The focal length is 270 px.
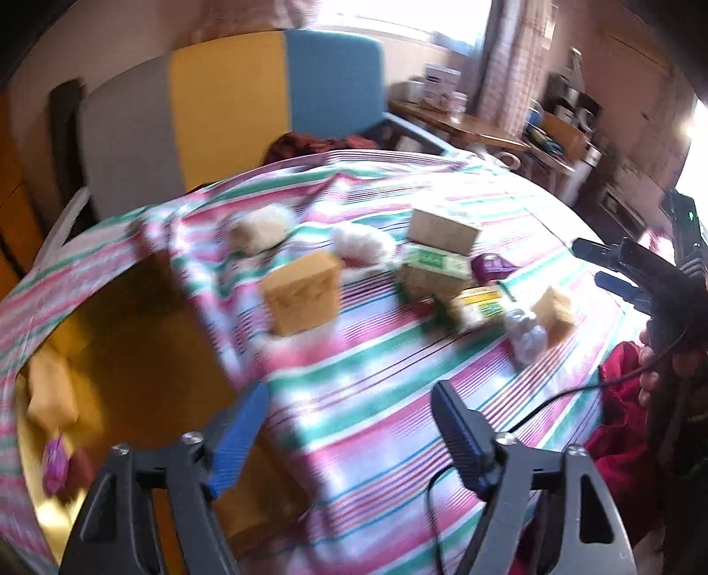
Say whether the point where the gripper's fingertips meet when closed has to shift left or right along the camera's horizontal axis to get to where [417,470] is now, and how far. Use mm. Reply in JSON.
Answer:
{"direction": "right", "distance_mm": 53}

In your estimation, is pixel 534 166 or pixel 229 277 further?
pixel 534 166

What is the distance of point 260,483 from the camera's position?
0.17 metres

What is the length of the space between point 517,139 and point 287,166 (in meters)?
1.26

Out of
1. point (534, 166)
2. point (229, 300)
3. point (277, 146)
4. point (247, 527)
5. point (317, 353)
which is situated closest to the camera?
point (247, 527)

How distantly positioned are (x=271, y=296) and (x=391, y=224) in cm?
23.5

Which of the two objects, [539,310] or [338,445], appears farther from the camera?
[539,310]

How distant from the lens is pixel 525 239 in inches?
15.77

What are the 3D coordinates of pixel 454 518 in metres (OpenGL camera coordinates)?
(0.083, -0.163, -0.153)

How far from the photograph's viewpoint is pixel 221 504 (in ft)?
0.50

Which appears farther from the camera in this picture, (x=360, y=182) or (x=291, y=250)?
(x=360, y=182)

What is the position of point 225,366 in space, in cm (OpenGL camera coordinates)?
(-10.6, -5.0, -21.6)

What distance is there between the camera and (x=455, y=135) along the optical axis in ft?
2.61

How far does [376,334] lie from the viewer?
256 millimetres

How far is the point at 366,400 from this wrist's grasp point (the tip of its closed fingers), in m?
0.09

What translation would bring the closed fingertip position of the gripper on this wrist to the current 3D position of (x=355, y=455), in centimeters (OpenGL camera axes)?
(0.6, -7.5, -5.3)

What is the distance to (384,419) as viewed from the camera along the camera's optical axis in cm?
20.4

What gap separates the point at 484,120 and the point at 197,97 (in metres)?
1.39

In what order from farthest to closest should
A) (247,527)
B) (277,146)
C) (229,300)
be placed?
(277,146) > (229,300) > (247,527)

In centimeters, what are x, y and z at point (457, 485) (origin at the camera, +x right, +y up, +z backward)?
(8.7, -14.1, -17.1)

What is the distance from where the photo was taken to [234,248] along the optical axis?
29.1cm

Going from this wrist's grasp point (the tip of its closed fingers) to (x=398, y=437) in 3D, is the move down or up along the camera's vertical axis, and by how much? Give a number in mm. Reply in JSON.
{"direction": "down", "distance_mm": 66}

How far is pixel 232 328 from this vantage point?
239 mm

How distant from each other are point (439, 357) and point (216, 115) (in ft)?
2.90

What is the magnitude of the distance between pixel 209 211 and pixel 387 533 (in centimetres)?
43.1

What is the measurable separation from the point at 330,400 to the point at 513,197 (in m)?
0.59

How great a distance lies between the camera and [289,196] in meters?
0.38
